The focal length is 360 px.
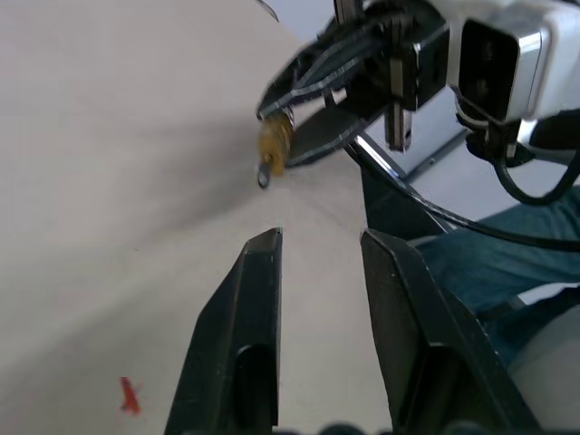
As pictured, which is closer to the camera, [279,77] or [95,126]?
[279,77]

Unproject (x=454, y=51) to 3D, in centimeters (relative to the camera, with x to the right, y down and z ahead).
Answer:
(7.6, -7.8, 16.3)

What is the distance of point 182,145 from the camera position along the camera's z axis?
25.0 cm

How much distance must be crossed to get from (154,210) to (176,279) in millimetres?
44

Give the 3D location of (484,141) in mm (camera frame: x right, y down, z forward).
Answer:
(108, -43, 196)

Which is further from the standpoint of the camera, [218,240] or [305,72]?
[218,240]

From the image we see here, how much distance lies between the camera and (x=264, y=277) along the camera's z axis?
2.81 inches

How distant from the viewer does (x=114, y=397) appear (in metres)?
0.14

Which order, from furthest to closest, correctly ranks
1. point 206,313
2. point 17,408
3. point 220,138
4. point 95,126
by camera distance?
point 220,138
point 95,126
point 17,408
point 206,313

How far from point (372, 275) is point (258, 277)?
0.03 metres

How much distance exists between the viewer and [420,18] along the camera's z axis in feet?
0.53

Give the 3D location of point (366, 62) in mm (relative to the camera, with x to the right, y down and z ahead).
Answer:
(39, -79, 180)

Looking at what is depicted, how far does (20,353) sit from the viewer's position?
0.412 ft

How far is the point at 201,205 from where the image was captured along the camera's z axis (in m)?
0.23

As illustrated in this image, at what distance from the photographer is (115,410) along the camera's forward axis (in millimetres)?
133

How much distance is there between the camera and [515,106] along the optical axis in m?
0.15

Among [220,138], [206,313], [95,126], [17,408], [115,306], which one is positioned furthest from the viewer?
[220,138]

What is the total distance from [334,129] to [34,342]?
6.24 inches

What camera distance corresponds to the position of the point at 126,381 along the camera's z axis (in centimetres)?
14.1

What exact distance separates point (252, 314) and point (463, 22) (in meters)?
0.16

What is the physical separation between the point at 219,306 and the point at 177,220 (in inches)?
5.97

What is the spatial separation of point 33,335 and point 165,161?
0.424 feet
